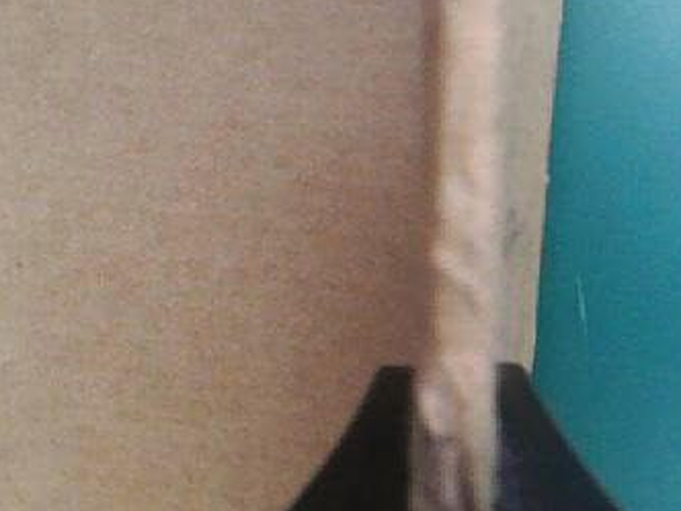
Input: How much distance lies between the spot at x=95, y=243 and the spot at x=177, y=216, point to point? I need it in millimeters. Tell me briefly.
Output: Around 18 millimeters, point to point.
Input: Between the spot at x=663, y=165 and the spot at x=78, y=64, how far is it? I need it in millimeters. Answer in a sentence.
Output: It's about 107 millimeters.
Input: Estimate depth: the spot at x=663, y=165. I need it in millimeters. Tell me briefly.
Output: Maybe 166 millimeters.
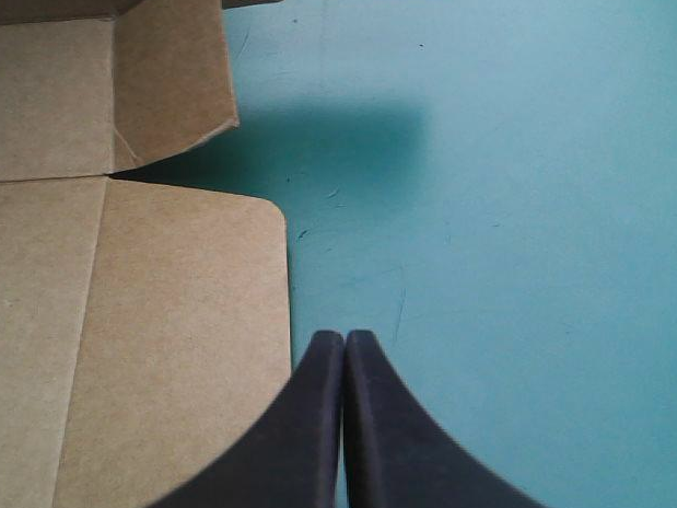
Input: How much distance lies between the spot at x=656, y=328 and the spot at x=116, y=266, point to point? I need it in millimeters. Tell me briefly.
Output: Around 257 millimeters, point to point.
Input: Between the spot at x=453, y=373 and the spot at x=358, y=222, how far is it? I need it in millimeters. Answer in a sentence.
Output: It's about 91 millimeters.
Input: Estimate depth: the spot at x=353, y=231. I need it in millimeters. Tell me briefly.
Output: Maybe 284 millimeters.
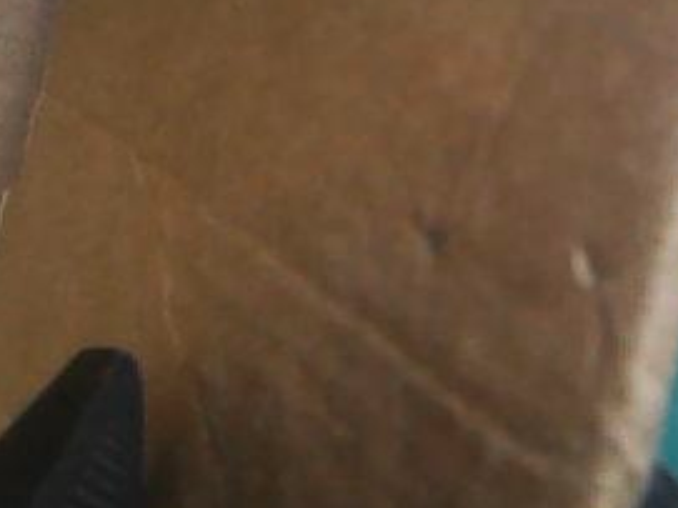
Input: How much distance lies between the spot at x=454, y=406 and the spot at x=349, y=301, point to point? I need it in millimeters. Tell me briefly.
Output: Around 15 millimeters, point to point.
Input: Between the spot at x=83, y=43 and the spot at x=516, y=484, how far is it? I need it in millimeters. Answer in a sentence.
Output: It's about 98 millimeters.
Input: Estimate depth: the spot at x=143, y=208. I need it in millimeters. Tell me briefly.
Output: Maybe 136 millimeters.
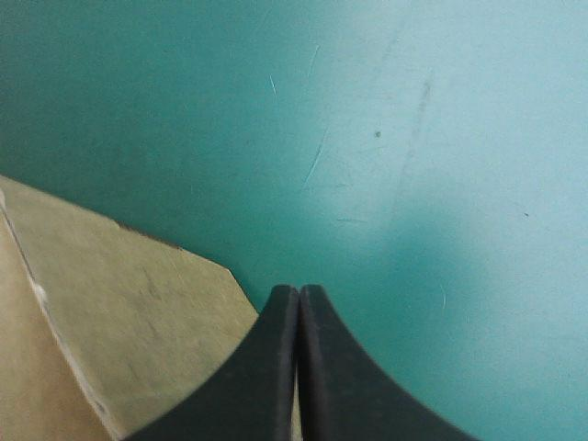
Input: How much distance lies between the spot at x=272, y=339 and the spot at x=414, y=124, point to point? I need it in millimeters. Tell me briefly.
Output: Around 202 millimeters, point to point.
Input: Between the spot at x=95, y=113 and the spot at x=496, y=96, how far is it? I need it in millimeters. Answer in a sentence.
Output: It's about 264 millimeters.
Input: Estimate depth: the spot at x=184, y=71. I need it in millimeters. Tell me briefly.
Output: Maybe 308 millimeters.
